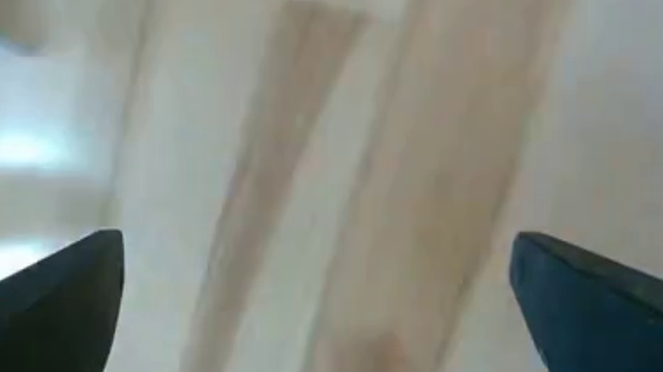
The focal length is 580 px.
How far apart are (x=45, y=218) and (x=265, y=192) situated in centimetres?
11.8

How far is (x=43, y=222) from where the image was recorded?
0.807 feet

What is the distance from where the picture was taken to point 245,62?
19.5 cm

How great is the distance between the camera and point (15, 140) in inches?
9.98

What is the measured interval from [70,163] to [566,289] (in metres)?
0.21

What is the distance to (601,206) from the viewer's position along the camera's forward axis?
0.15 m

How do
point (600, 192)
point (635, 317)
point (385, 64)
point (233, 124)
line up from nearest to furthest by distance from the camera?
point (635, 317)
point (600, 192)
point (385, 64)
point (233, 124)

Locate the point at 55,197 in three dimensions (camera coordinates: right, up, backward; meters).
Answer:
(-0.121, -0.005, -0.242)

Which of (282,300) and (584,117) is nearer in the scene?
(584,117)

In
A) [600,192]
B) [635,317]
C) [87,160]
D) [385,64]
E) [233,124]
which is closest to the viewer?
[635,317]

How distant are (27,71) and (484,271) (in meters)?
0.21

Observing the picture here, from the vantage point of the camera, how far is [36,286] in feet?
0.25

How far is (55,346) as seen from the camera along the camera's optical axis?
7.6 cm

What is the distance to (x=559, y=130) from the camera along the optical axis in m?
0.15

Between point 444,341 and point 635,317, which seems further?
point 444,341

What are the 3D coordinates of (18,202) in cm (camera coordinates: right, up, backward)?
(-14.6, -0.8, -25.4)

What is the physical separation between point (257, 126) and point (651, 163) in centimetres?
11.3

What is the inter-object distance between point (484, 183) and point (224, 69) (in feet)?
0.32

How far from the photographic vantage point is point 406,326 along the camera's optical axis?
0.17 meters

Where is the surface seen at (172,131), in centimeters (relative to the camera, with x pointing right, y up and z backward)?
(-6.0, 2.0, -21.0)

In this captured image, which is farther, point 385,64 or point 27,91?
point 27,91

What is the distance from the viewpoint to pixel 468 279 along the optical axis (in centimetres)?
16.5

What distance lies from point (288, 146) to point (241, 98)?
0.083ft
